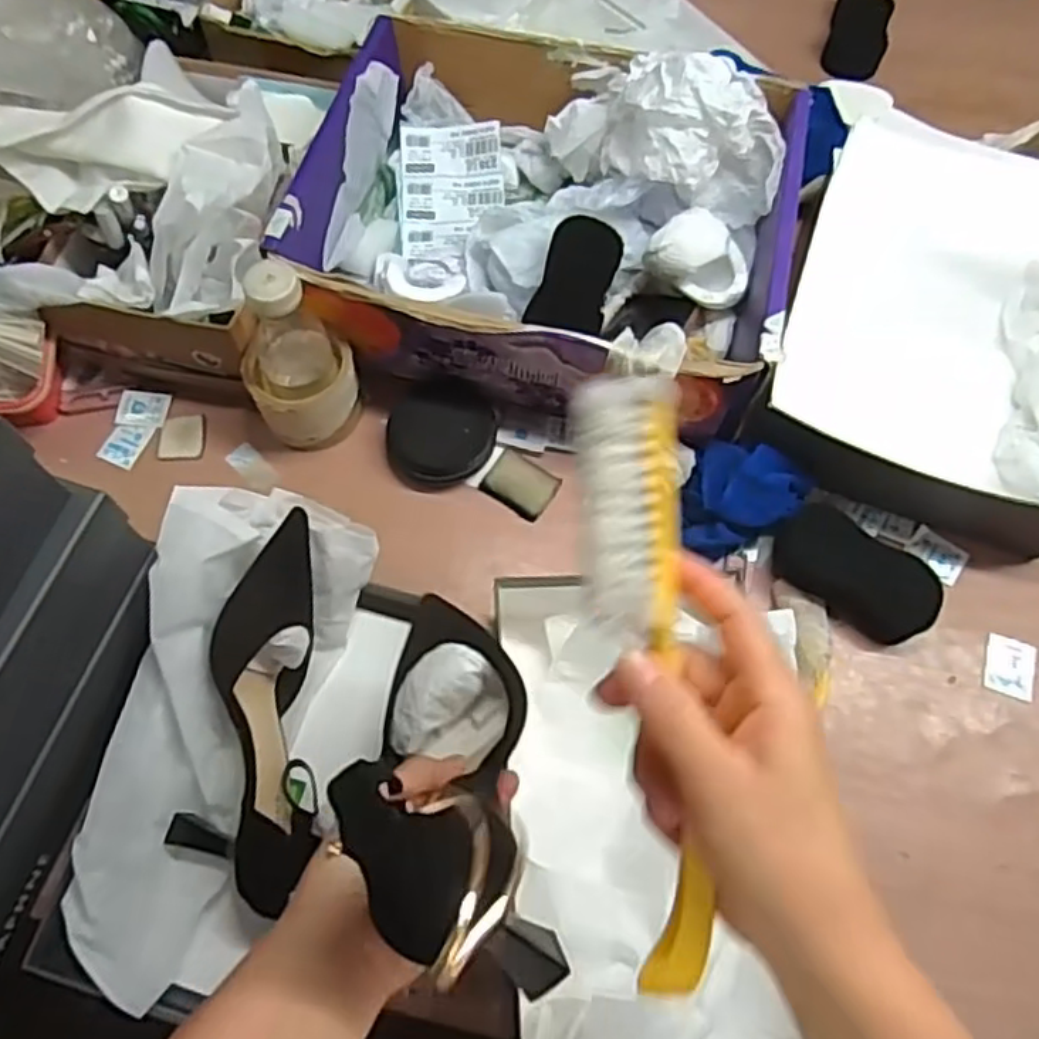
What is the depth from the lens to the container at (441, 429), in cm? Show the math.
Edges: (385, 433), (497, 433)
Physical span parallel to the image plane ≈ 9.8 cm
Span in the image = 497 − 385 = 112 px
Focal length ≈ 850 px
Depth = focal length × physical span ÷ span in the image = 850 × 9.8 ÷ 112 = 74.4 cm
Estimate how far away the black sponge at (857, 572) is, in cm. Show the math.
Edges: (778, 526), (935, 622)
Physical span parallel to the image plane ≈ 14.9 cm
Span in the image = √((935 − 778)² + (622 − 526)²) = 184 px
Depth = focal length × physical span ÷ span in the image = 850 × 14.9 ÷ 184 = 68.8 cm
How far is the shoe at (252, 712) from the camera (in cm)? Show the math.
Edges: (309, 523), (234, 872)
Physical span parallel to the image plane ≈ 25.6 cm
Span in the image = √((309 − 234)² + (872 − 523)²) = 357 px
Depth = focal length × physical span ÷ span in the image = 850 × 25.6 ÷ 357 = 61.0 cm
